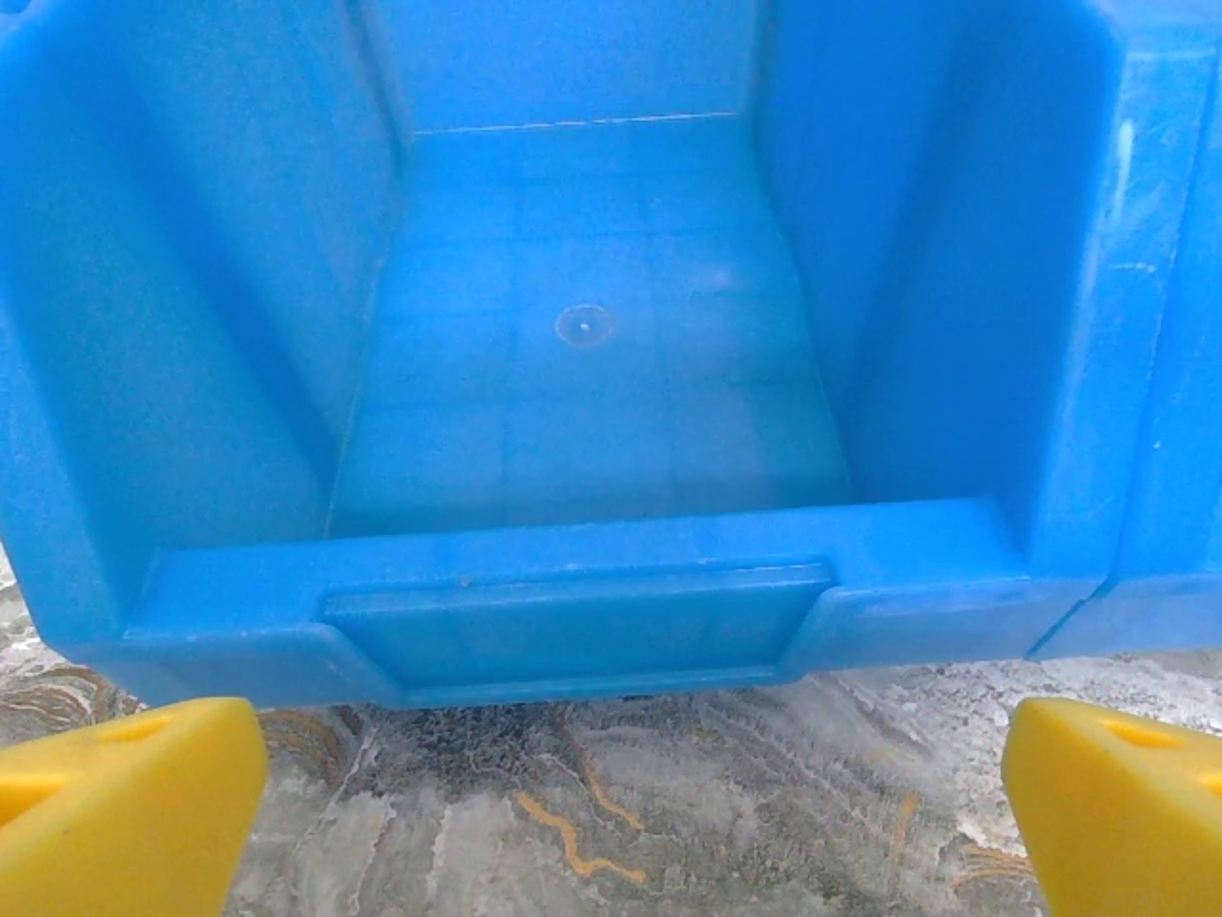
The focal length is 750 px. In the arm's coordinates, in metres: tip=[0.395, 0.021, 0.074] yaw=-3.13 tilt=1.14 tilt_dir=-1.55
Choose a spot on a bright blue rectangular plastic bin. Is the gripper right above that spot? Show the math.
Bright blue rectangular plastic bin: at (472, 352)
Spot straight below the gripper: (637, 847)
Offset right in the picture ≈ -0.046 m
Offset up in the picture ≈ 0.126 m
Picture right, in the arm's axes = (cos(yaw), sin(yaw)) = (cos(-3.13), sin(-3.13)) = (-1.000, -0.012)
Picture up, in the arm's axes = (-sin(yaw), cos(yaw)) = (0.012, -1.000)
Move = offset right * picture right + offset up * picture up = -0.046 * (-1.000, -0.012) + 0.126 * (0.012, -1.000) = (0.048, -0.125) m
Target = tip + move = (0.395, 0.021) + (0.048, -0.125) = (0.443, -0.104) m
Length of the move = sqrt(0.048^2 + (-0.125)^2) = 0.134 m
Lined up (within 0.02 m)? 0.134 >= 0.02, so no
